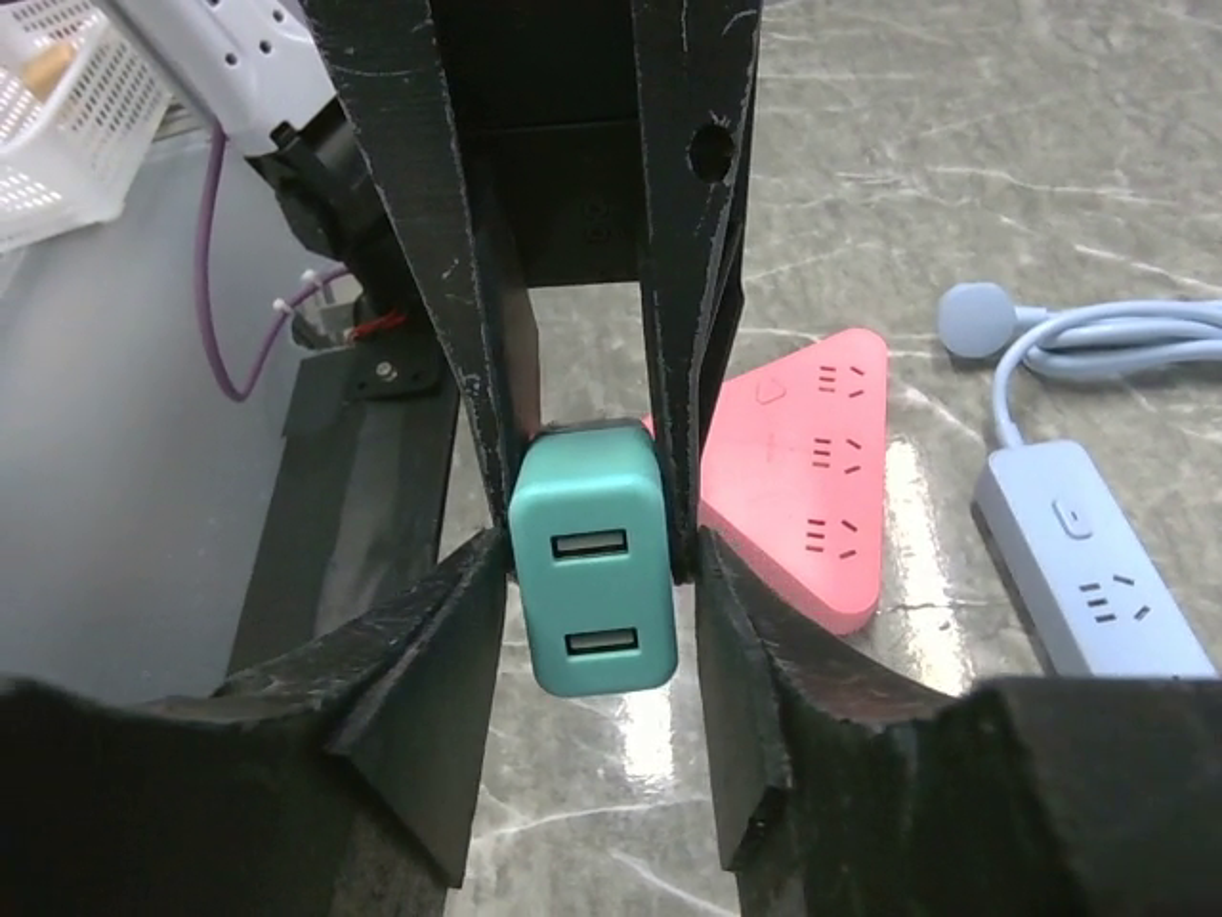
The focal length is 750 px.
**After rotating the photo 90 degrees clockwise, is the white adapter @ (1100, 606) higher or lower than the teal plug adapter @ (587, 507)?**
Lower.

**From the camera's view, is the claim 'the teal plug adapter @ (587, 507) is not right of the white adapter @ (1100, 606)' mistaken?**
No.

